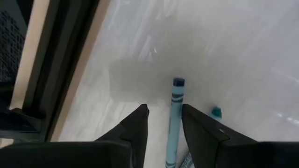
* **camera-to-blue crayon near (175, 122) distance:** 12 cm.
* **the blue crayon near (175, 122) offset left or right of the jaws:** 1 cm right.
